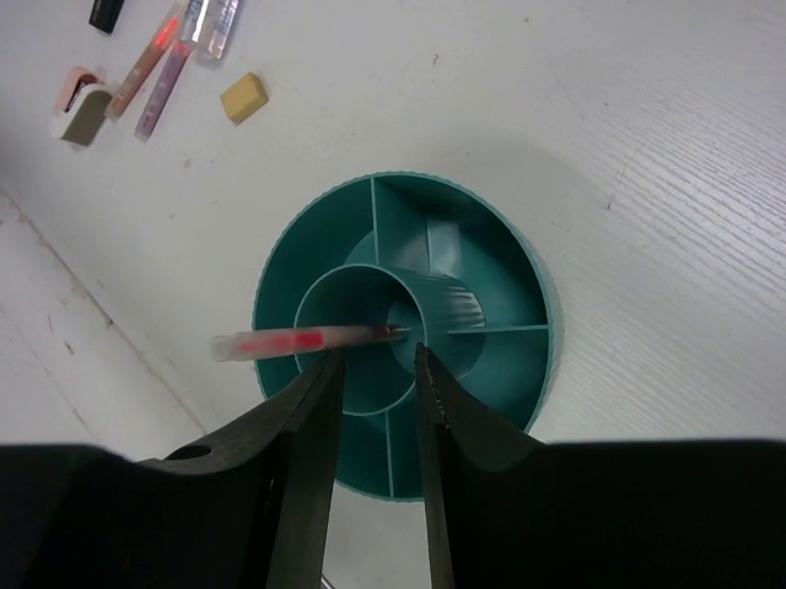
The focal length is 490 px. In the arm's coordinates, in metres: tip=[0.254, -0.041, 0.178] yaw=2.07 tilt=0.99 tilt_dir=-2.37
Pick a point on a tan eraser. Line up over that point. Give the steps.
Tan eraser: at (243, 98)
Spot straight below the gripper: (457, 347)
Error right in the image ≈ -0.175 m
Error up in the image ≈ 0.182 m
Image right, in the arm's axes = (cos(yaw), sin(yaw)) = (cos(2.07), sin(2.07)) = (-0.479, 0.878)
Image up, in the arm's axes = (-sin(yaw), cos(yaw)) = (-0.878, -0.479)
Move = error right × image right + error up × image up = -0.175 × (-0.479, 0.878) + 0.182 × (-0.878, -0.479) = (-0.076, -0.241) m
Goal = tip + move = (0.254, -0.041) + (-0.076, -0.241) = (0.178, -0.282) m
Distance to move = √((-0.076)² + (-0.241)²) = 0.253 m
Lined up already (within 0.02 m)? 0.253 ≥ 0.02, so no
